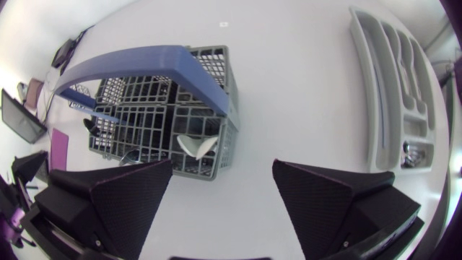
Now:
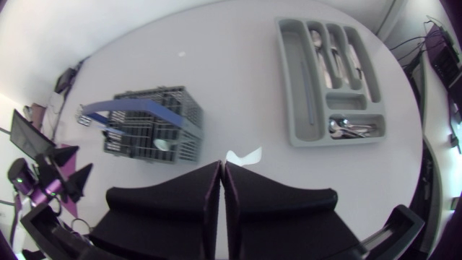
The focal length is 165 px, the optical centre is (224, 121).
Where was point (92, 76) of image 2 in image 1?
[95, 46]
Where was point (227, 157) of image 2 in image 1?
hidden
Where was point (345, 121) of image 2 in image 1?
[408, 147]
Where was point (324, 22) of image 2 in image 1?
[394, 27]
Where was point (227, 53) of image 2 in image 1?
[291, 34]
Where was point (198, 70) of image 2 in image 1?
[251, 49]
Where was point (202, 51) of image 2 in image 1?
[255, 24]
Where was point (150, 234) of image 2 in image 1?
on the gripper
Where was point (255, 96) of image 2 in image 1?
[331, 101]
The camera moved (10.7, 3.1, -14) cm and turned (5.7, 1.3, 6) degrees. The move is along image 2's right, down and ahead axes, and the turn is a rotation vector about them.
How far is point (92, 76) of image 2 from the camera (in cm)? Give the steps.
Match in image 1: (95, 46)
Lens distortion: too large to triangulate
Estimated depth ~ 60.8 cm
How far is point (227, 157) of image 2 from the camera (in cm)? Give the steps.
Match in image 1: hidden, so can't triangulate
Estimated depth ~ 36.5 cm
